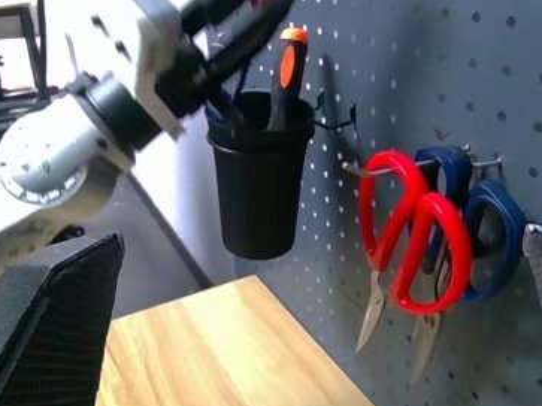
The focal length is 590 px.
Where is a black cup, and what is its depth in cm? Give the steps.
Location: (260, 161)
Edge pixels: (217, 174), (302, 174)
Size in pixels = 302 - 217 = 85 px
Real size ~ 6.3 cm
Depth = focal length * real size / size in pixels = 590 * 6.3 / 85 = 43.7 cm
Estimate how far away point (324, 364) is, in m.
0.61
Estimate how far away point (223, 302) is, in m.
0.74
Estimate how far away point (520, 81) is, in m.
0.29
